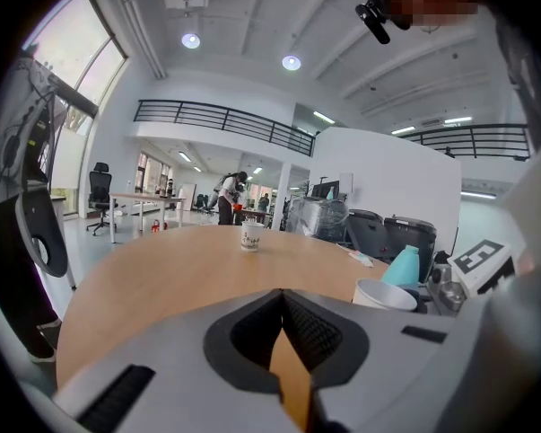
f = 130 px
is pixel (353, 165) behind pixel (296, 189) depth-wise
no

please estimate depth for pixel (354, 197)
~2.47 m

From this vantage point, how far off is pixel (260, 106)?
~3.66 m

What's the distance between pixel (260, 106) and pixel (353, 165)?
~3.39 m

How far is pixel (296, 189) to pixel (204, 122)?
~4.01 m

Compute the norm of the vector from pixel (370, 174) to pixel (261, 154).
~2.92 m

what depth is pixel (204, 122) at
~3.38 m

